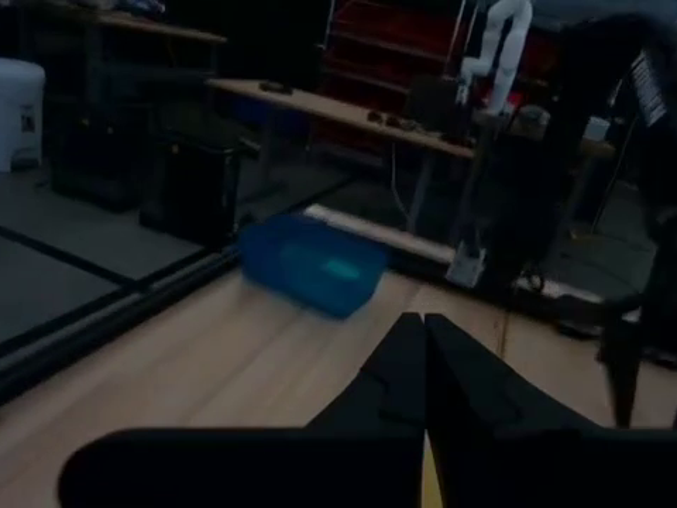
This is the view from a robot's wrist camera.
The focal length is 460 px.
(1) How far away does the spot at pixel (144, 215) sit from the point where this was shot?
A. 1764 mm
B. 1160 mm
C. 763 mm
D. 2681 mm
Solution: D
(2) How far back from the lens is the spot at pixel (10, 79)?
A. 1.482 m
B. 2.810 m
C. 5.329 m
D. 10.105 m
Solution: B
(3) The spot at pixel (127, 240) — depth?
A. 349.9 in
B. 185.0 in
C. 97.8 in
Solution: C
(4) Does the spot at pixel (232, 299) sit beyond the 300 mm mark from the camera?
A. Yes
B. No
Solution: A
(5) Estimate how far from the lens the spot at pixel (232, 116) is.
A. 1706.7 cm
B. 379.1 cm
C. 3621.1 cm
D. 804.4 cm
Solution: B
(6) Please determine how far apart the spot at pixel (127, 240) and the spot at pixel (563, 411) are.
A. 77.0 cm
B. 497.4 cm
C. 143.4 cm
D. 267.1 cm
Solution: D
